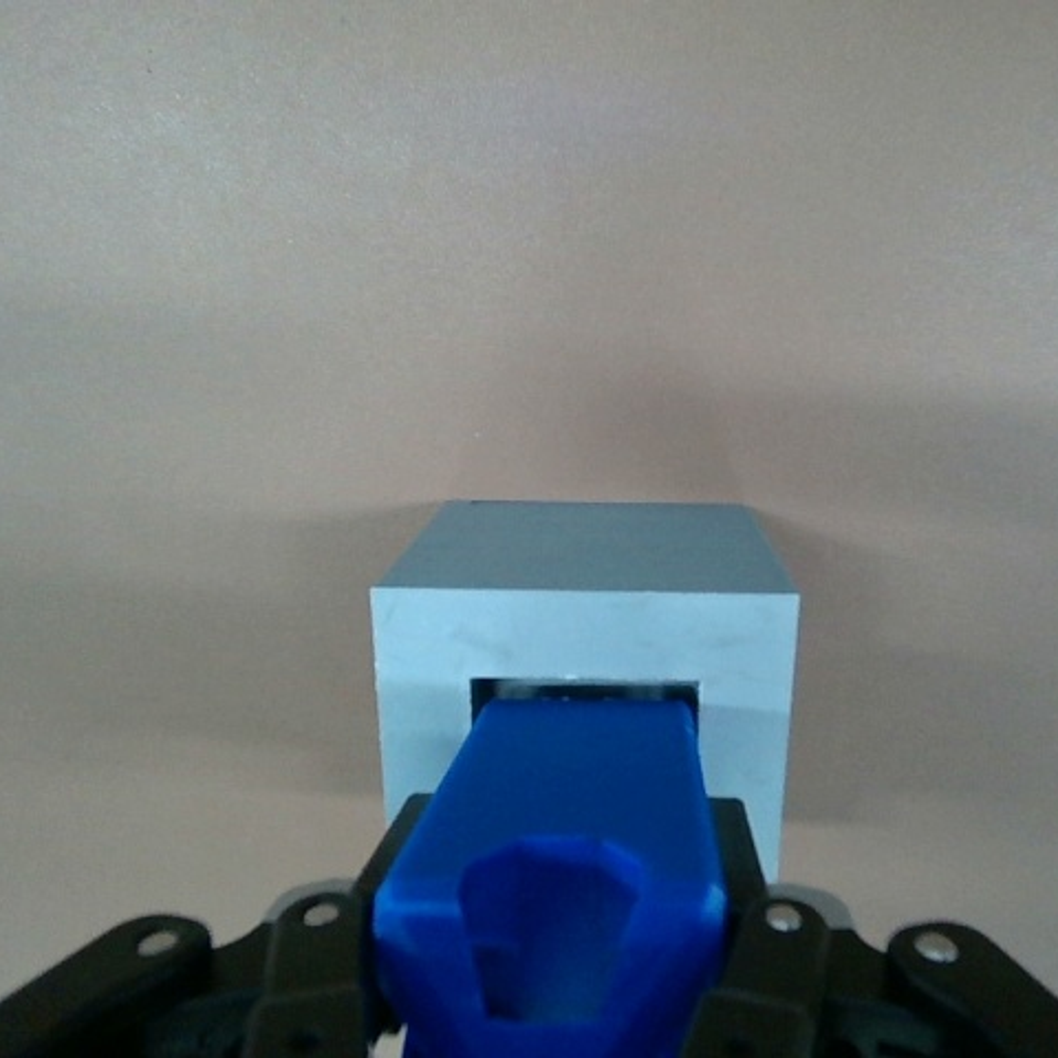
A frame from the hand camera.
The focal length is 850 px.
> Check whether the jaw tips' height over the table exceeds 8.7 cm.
Yes
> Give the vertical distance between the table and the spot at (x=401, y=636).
8.0 cm
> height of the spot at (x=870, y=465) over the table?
0.0 cm
